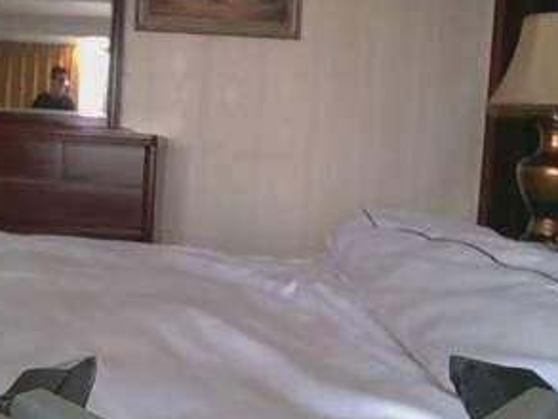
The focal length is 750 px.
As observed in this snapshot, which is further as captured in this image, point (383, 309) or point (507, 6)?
point (507, 6)

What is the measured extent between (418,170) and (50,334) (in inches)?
119.12

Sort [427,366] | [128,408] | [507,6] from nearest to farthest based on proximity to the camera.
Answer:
1. [128,408]
2. [427,366]
3. [507,6]

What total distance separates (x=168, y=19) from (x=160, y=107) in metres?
0.42

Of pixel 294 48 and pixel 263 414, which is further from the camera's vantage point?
pixel 294 48

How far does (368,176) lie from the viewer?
144.78 inches

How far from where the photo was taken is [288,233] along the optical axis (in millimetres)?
3668

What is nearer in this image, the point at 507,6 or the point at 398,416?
the point at 398,416

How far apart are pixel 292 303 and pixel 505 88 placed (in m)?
1.57

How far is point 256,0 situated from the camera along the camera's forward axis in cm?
356.7

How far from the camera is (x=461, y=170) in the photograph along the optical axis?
3.71 metres

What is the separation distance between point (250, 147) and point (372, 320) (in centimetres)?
263.0

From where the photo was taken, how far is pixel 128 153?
3.12m

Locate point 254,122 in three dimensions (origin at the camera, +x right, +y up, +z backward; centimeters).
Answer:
(-12.1, 41.9, -362.2)

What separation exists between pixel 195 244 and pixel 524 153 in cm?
161.6

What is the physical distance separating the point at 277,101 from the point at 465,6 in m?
1.02

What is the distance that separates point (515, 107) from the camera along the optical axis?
2.41 meters

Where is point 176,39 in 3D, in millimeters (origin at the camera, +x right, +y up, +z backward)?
(-494, 818, -3560)

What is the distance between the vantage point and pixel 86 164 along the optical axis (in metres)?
3.12

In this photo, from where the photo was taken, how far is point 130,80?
3.56 metres

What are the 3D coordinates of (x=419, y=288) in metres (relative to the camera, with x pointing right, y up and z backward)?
(0.177, -0.100, -0.958)

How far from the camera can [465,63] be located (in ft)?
12.05

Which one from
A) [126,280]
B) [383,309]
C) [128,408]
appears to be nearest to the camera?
[128,408]
